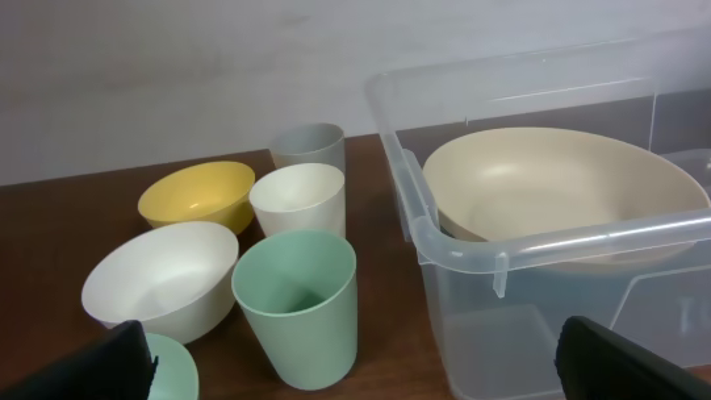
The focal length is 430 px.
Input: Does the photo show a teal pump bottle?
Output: No
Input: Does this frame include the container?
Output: Yes
